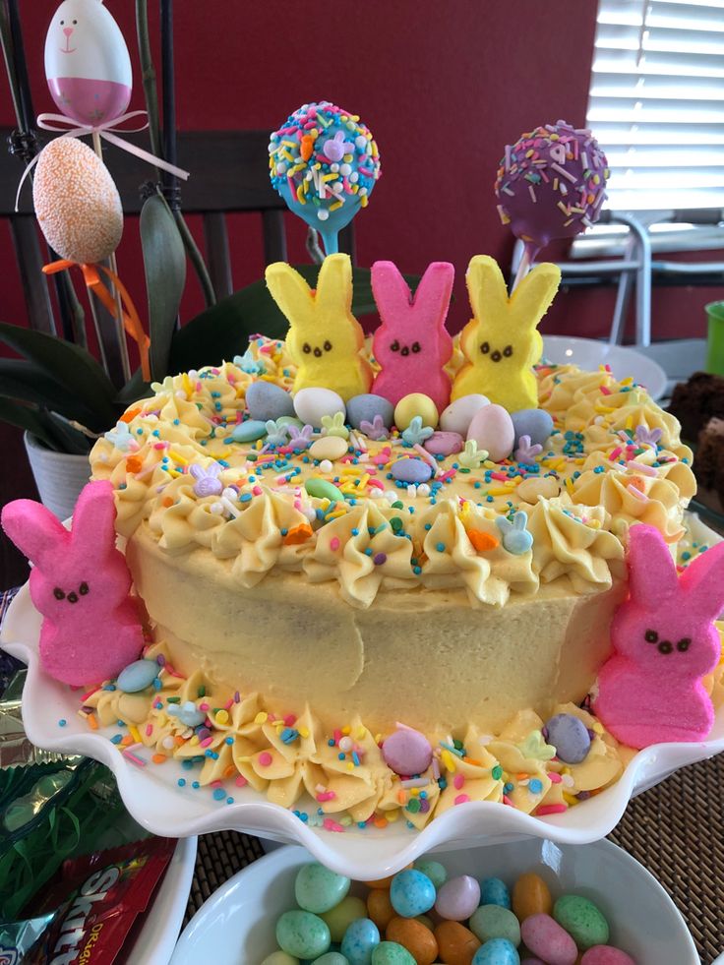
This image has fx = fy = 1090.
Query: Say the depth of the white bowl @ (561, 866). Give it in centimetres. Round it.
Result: 42 cm.
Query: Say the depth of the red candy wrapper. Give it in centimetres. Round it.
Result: 39 cm.
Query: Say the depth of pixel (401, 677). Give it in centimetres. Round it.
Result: 40 cm.
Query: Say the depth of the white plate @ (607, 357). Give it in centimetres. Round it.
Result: 72 cm.
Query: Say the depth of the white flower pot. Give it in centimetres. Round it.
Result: 57 cm.
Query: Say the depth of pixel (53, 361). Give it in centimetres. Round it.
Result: 56 cm.
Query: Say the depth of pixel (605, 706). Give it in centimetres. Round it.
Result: 41 cm.
